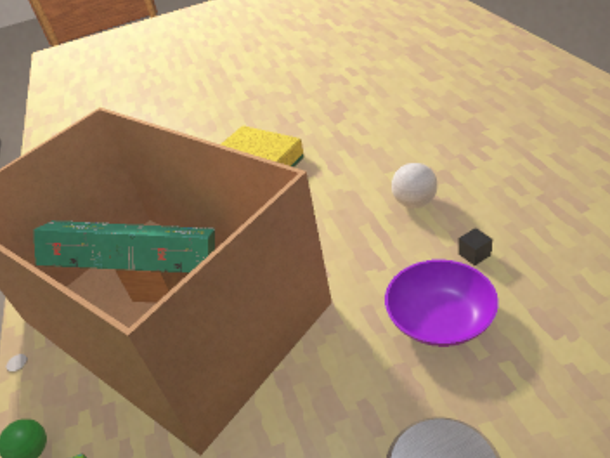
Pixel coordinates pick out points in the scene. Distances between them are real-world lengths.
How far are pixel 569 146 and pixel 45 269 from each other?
25.91 inches

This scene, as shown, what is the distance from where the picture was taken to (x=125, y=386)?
49.2cm

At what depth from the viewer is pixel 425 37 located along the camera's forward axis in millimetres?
1023

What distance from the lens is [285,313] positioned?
0.517m

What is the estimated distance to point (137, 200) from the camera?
714 millimetres

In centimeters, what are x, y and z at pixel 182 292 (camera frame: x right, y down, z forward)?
(-8.9, 4.6, 39.8)

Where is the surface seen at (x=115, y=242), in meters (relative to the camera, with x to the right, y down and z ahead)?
(-0.196, 0.014, 0.569)

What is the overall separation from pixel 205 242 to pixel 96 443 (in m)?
0.214

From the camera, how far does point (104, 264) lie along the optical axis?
57.4 cm

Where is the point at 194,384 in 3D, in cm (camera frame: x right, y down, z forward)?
(-8.9, 12.4, 44.1)

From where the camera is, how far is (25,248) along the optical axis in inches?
23.99

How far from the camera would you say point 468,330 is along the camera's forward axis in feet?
1.722

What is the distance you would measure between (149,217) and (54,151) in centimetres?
16.3

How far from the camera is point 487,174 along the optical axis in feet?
2.305

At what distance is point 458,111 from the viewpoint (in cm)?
82.0
